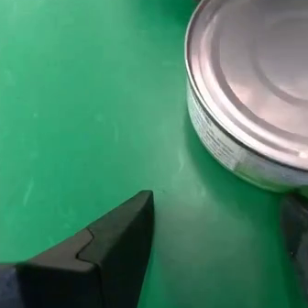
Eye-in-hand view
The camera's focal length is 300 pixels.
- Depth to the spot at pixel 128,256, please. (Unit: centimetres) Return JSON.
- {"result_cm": 7.5}
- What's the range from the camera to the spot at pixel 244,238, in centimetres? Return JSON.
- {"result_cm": 10.2}
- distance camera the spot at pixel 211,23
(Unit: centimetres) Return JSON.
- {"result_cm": 9.3}
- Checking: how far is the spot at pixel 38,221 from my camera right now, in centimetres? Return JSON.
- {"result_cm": 11.3}
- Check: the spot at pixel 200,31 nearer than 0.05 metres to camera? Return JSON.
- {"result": false}
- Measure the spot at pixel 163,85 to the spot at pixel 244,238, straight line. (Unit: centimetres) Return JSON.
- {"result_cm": 7.1}
